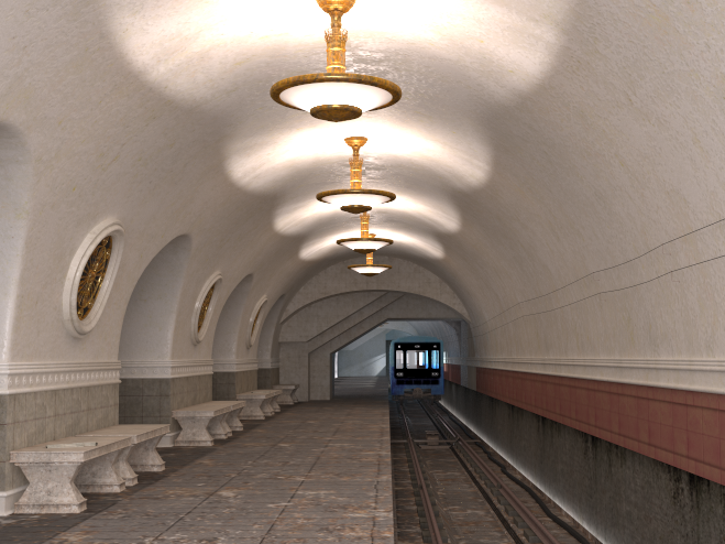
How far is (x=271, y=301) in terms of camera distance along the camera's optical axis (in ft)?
75.9

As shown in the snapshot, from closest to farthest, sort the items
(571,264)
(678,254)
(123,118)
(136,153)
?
1. (678,254)
2. (123,118)
3. (136,153)
4. (571,264)

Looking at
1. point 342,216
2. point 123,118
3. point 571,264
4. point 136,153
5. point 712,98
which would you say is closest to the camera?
point 712,98

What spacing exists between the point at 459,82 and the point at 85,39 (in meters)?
3.73

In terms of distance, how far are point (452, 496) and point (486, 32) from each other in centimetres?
1079

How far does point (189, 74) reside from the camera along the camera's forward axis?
27.4 feet

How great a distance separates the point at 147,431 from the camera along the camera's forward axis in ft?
33.4

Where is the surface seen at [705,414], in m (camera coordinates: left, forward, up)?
(-2.69, 7.54, -1.12)

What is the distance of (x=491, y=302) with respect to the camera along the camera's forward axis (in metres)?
20.6

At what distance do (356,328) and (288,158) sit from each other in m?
16.6

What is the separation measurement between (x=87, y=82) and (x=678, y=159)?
14.2ft

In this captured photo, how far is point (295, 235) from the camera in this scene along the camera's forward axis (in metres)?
18.9

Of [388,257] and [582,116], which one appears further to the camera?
[388,257]

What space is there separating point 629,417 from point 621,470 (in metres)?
1.07

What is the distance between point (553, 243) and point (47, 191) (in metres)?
6.43

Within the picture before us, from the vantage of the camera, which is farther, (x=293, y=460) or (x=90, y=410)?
(x=293, y=460)

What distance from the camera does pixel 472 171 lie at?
12487mm

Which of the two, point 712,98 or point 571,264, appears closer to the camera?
point 712,98

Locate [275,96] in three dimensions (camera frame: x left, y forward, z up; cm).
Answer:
(66, 745, 133)

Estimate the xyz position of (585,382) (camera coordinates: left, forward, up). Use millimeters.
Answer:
(-2802, 12143, -1387)

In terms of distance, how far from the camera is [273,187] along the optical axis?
14.0 m

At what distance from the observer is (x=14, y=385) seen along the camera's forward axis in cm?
817

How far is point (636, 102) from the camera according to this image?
693 cm
